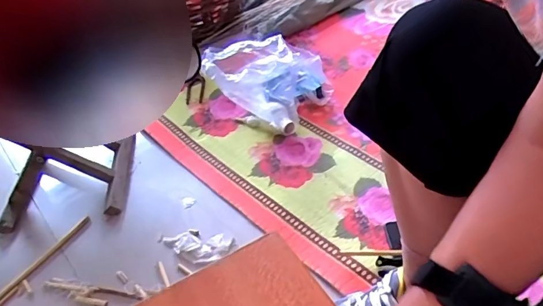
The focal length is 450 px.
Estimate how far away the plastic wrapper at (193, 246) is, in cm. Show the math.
Edge pixels: (159, 239), (233, 249)
Physical span ≈ 13.7 cm
Span in pixels = sqrt((233 - 159)^2 + (249 - 239)^2) = 75 px
Distance from the camera = focal length * physical span / span in pixels = 450 * 13.7 / 75 = 82.2 cm
